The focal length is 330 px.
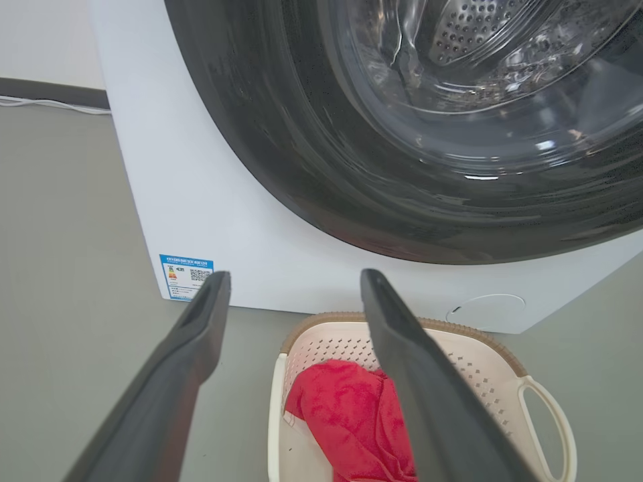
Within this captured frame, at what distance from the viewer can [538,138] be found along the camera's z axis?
12.51 inches

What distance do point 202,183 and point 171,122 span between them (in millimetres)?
69

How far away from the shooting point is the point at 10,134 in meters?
0.716

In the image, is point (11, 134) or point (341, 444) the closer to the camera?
point (341, 444)

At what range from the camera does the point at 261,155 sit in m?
0.290

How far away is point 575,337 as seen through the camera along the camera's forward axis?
2.230 ft

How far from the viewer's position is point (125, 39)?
25.0cm

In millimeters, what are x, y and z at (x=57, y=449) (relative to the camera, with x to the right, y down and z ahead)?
(-324, 256, 361)

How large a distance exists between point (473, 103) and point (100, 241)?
61.9 cm

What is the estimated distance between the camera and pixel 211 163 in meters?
0.330

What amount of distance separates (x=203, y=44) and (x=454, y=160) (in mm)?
233

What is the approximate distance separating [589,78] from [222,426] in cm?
54.8

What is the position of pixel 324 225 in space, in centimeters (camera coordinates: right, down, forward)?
(0.2, -1.5, 34.1)

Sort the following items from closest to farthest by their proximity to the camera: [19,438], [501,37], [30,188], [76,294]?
[501,37], [19,438], [76,294], [30,188]

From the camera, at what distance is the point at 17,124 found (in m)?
0.748

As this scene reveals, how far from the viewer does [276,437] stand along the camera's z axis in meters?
0.295

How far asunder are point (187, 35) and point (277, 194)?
0.145 meters

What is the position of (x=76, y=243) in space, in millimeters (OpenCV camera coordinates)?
(-445, 3, 564)

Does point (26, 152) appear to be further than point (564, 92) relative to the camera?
Yes

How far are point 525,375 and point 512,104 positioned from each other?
0.304m

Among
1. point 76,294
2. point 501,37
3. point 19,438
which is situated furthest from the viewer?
point 76,294

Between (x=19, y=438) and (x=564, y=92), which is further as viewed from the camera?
(x=19, y=438)

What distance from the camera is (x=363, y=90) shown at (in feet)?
0.917
